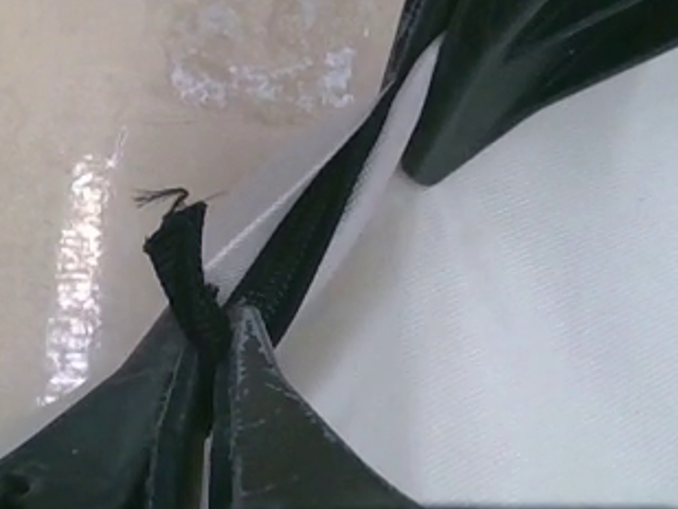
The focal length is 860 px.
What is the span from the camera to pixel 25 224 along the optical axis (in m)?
0.296

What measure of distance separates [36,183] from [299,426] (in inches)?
9.32

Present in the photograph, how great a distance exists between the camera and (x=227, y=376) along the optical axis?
0.362 ft

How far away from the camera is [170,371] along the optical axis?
109 millimetres

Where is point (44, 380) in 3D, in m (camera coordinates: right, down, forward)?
(-0.098, 0.042, 0.281)

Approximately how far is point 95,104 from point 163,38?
0.131 ft

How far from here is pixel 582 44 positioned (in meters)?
0.171

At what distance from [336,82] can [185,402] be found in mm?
258

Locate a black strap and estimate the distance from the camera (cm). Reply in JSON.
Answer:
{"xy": [178, 249], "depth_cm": 11.5}

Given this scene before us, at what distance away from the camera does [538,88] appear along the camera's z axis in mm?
176

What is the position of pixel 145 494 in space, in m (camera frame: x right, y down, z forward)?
(-0.017, 0.021, 0.074)

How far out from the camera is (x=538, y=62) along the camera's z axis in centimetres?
16.5

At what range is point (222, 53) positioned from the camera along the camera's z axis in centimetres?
33.5

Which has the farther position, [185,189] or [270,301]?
[185,189]

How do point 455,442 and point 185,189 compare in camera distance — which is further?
point 185,189

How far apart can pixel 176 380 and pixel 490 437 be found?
103 mm

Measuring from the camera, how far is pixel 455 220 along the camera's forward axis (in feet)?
0.642
